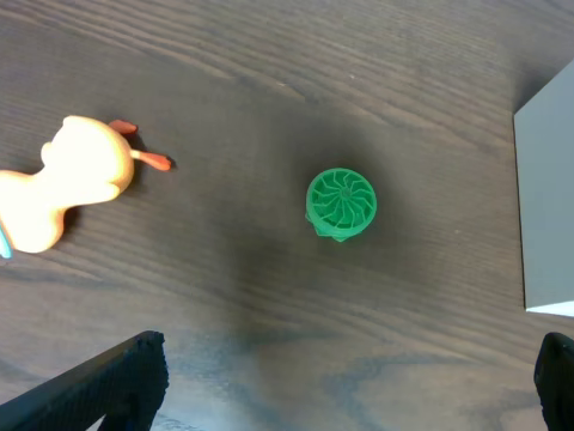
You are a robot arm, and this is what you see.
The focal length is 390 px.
Operator: To pass between the green round toy seen at <341, 204> and the yellow duck toy seen at <14, 202> without going around either, which side of the yellow duck toy seen at <14, 202> should the fingers skim past, right or left?
A: left
B: right
Robot: B: right
Operator: Which of the two gets the smaller horizontal pixel coordinate, the green round toy seen at <341, 204> or the yellow duck toy seen at <14, 202>?
A: the green round toy
B: the yellow duck toy
Robot: B: the yellow duck toy
